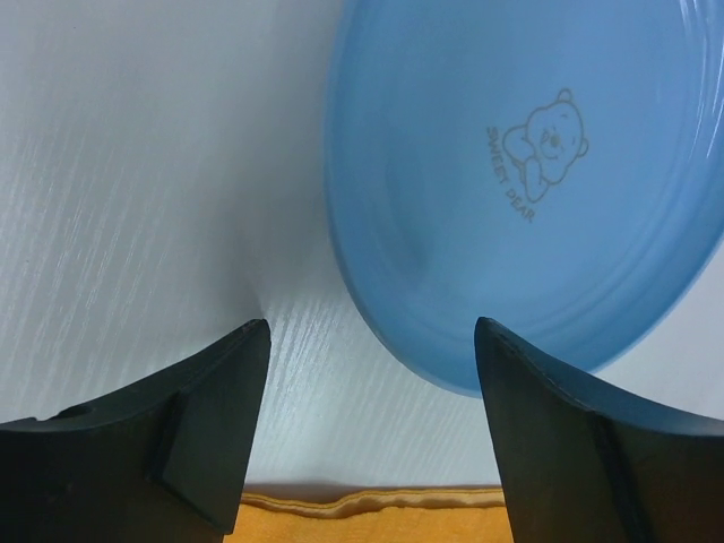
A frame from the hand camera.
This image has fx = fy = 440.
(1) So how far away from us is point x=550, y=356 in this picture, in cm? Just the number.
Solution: 10.6
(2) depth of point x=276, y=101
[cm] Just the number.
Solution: 13.1
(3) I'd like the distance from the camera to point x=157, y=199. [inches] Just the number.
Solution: 5.0
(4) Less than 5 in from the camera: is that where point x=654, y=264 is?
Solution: no
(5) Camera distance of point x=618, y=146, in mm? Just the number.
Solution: 185
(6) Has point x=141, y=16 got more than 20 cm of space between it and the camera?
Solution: no
